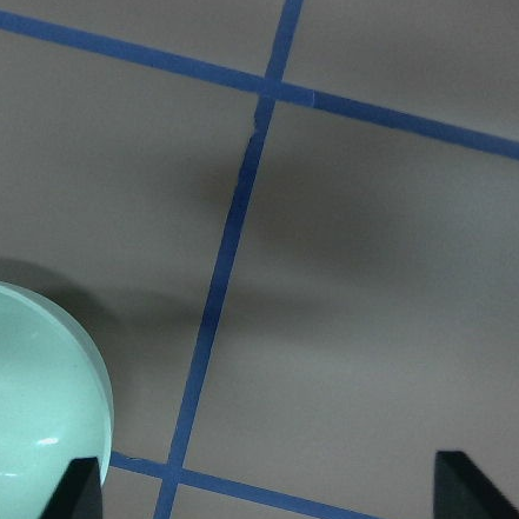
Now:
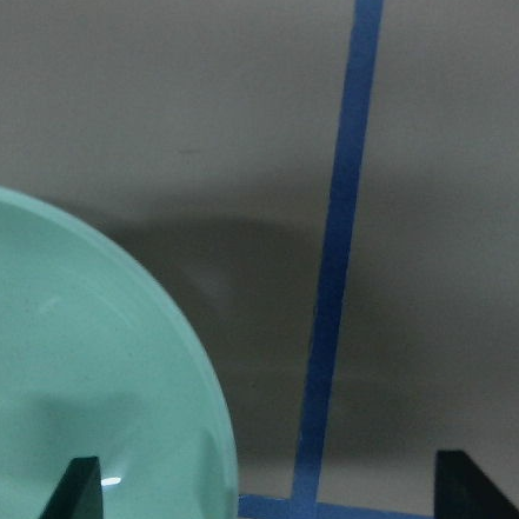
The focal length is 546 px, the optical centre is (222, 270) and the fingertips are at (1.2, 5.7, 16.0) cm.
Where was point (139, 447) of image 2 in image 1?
[69, 424]
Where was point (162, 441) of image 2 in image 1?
[78, 427]
